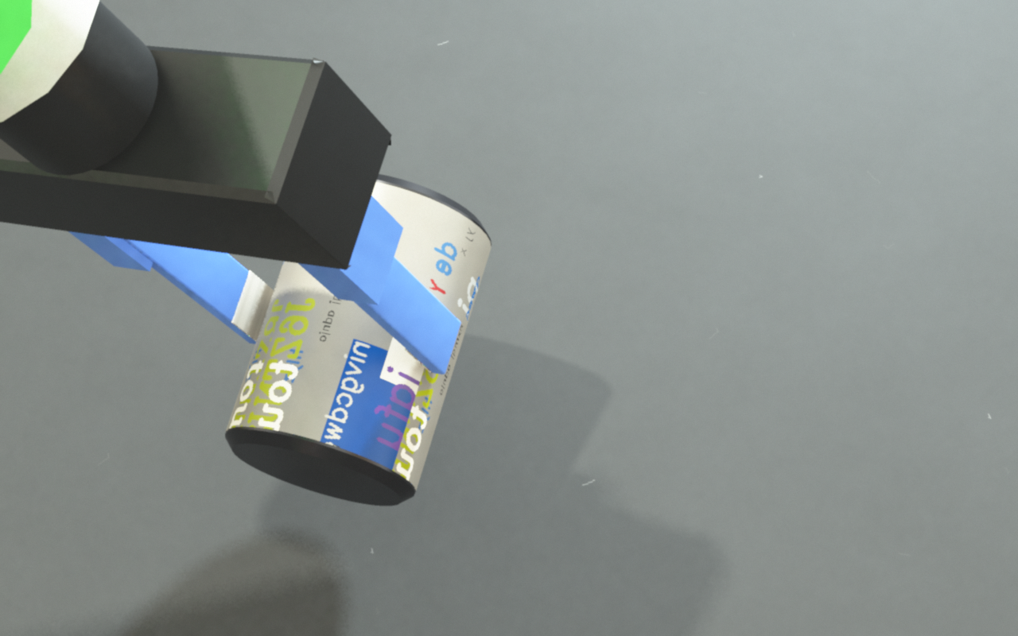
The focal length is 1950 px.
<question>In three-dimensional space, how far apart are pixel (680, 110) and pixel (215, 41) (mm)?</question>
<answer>231</answer>
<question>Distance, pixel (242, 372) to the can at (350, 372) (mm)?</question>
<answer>148</answer>
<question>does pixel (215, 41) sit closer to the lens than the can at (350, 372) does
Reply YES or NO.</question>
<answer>NO</answer>
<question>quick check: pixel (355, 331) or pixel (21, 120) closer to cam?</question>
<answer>pixel (21, 120)</answer>
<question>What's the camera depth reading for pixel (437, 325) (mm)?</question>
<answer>705</answer>
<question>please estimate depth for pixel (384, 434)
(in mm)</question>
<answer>703</answer>
